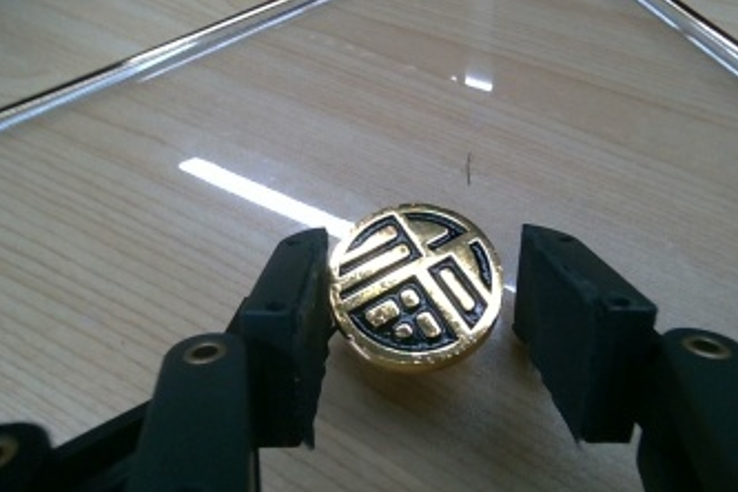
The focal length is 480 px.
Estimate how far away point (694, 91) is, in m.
0.144
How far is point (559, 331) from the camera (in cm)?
7.7
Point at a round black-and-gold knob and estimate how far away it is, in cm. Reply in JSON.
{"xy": [417, 287], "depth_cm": 8.2}
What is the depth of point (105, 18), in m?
0.178
